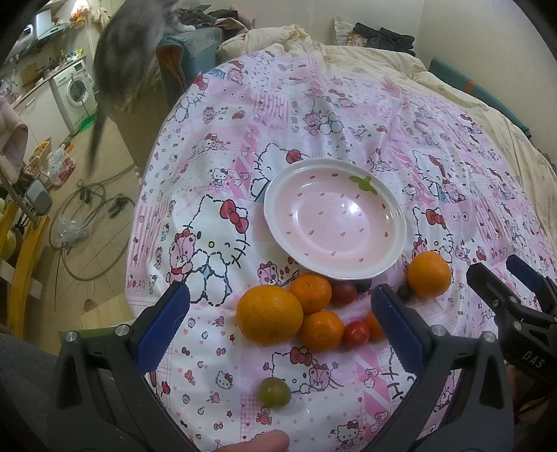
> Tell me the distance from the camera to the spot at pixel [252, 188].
29.8 centimeters.
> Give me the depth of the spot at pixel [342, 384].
16.5 centimeters.
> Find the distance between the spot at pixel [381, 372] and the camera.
16.5 centimeters.
